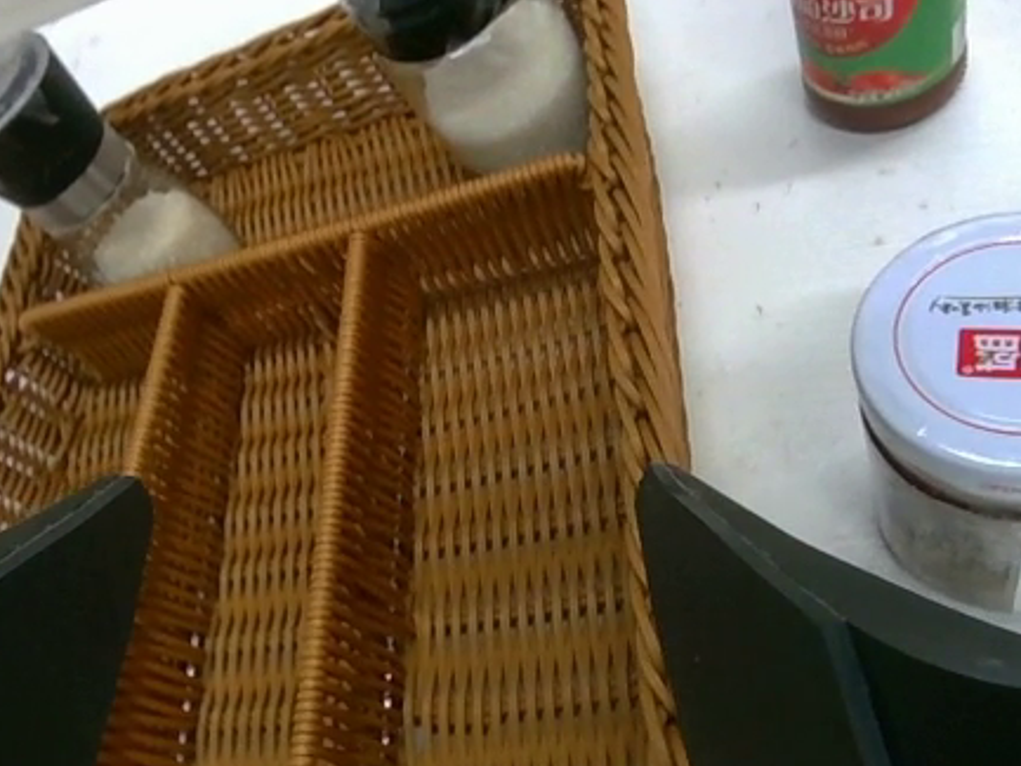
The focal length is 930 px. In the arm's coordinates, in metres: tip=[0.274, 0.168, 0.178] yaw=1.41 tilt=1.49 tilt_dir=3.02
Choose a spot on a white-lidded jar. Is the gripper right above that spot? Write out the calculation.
White-lidded jar: pixel (1012, 368)
Where the gripper would land: (649, 710)
Gap right in the picture ≈ 0.101 m
Gap up in the picture ≈ 0.032 m
Picture right, in the arm's axes = (cos(yaw), sin(yaw)) = (cos(1.41), sin(1.41)) = (0.160, 0.987)
Picture up, in the arm's axes = (-sin(yaw), cos(yaw)) = (-0.987, 0.160)
Move = gap right × picture right + gap up × picture up = 0.101 × (0.160, 0.987) + 0.032 × (-0.987, 0.160) = (-0.015, 0.105) m
Target = tip + move = (0.274, 0.168) + (-0.015, 0.105) = (0.259, 0.273) m
Length of the move = √((-0.015)² + 0.105²) = 0.106 m
Lined up (within 0.02 m)? 0.106 ≥ 0.02, so no
